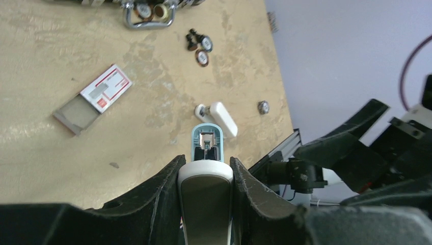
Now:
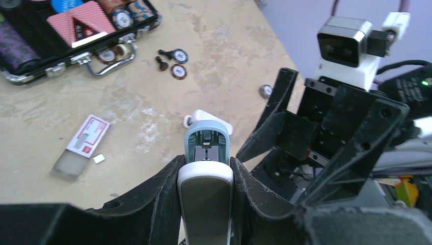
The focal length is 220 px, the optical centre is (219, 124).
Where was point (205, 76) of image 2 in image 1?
[221, 72]
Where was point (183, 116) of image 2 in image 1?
[196, 103]
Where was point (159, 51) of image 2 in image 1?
[191, 30]
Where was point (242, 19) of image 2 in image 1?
[258, 34]
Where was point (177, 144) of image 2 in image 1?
[185, 129]
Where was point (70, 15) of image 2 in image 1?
out of view
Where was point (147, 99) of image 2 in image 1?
[169, 72]
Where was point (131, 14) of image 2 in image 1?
out of view
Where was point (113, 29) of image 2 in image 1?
out of view
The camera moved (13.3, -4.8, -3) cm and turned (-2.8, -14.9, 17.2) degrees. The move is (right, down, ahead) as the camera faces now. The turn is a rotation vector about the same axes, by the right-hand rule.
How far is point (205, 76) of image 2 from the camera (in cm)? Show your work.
Match in image 1: (221, 72)
Lens distortion: small
With the camera's turn undone = (221, 72) rotated by (2.8, 14.9, -17.2) degrees = (261, 52)
Disparity in x = 261 - 205 = 56 px
Pixels from centre = 261 - 219 = 42 px
Depth = (focal length × move right - pixels from centre × move ahead) / disparity = (220 × 13.3 - 42 × (-3)) / 56 = (2926 - (-126)) / 56 = 3052 / 56 = 54.5 cm
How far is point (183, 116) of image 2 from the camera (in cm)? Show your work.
Match in image 1: (196, 103)
Lens distortion: small
With the camera's turn undone = (196, 103) rotated by (2.8, 14.9, -17.2) degrees = (246, 91)
Disparity in x = 246 - 183 = 63 px
Pixels from centre = 246 - 219 = 27 px
Depth = (focal length × move right - pixels from centre × move ahead) / disparity = (220 × 13.3 - 27 × (-3)) / 63 = (2926 - (-81)) / 63 = 3007 / 63 = 47.7 cm
